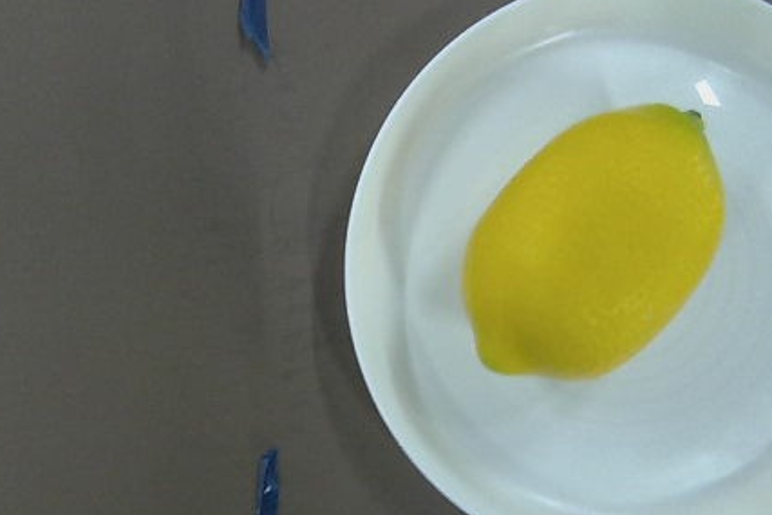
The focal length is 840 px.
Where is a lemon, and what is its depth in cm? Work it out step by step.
Position in the image: (593, 246)
Edge pixels: (480, 359), (704, 135)
Span in pixels = √((704 - 480)² + (359 - 135)²) = 317 px
Actual span ≈ 9.3 cm
Distance = focal length × actual span / span in pixels = 840 × 9.3 / 317 = 24.6 cm
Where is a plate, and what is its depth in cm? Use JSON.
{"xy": [678, 459], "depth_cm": 28.0}
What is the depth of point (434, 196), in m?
0.283
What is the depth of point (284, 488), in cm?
28.7
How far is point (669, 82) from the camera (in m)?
0.284
